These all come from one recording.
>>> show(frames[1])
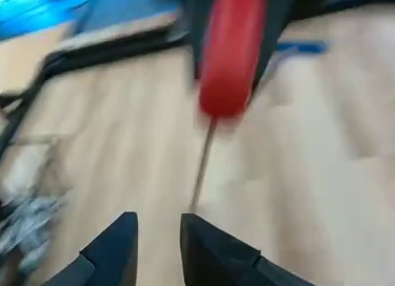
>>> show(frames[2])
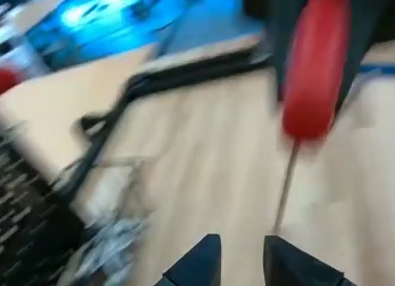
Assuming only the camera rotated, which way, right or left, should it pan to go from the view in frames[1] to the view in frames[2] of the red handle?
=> left
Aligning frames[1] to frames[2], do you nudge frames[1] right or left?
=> right
